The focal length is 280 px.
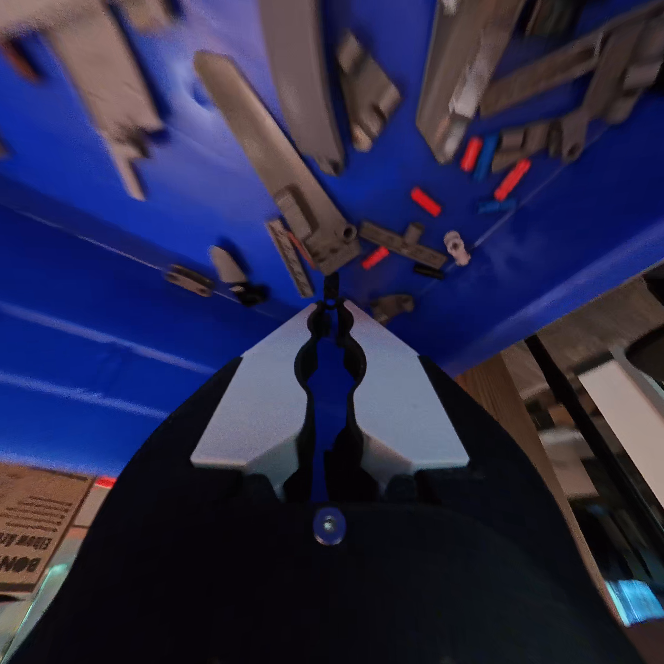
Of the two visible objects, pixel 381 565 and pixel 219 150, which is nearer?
pixel 381 565

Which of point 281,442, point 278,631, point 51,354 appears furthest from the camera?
point 51,354

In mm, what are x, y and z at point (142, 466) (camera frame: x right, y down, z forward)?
(-42, 30, 62)

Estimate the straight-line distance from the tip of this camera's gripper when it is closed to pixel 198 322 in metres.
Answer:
0.075

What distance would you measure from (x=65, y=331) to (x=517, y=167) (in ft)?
0.656

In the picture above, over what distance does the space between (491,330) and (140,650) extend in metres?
0.132

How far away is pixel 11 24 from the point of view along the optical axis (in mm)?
83

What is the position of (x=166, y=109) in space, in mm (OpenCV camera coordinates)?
(-61, -82, 103)

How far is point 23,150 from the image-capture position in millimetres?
114

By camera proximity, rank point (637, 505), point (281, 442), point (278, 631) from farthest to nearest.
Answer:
point (637, 505), point (281, 442), point (278, 631)

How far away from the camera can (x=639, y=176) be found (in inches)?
3.52

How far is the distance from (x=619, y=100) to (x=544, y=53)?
0.094ft

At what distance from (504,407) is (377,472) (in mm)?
417

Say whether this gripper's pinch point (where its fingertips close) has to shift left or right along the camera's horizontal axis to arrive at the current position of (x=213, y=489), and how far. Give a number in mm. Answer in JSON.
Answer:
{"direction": "left", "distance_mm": 25}

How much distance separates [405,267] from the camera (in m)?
0.152

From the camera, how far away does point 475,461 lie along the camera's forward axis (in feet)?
0.207

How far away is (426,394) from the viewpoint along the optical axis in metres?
0.080

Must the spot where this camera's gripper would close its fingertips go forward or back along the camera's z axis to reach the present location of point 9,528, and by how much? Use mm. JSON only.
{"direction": "forward", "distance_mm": 199}

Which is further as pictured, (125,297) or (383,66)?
(125,297)

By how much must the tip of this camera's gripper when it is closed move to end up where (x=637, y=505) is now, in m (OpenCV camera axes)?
(0.456, 0.274, 0.264)

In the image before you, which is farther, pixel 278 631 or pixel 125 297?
pixel 125 297

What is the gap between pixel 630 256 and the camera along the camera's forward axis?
3.49 inches

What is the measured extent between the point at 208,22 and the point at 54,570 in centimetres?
706.0

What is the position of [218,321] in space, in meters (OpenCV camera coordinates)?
(-0.066, -0.006, 0.161)

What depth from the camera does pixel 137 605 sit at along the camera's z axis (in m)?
0.041

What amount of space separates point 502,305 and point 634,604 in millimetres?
2159

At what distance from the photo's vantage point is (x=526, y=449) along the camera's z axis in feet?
1.233
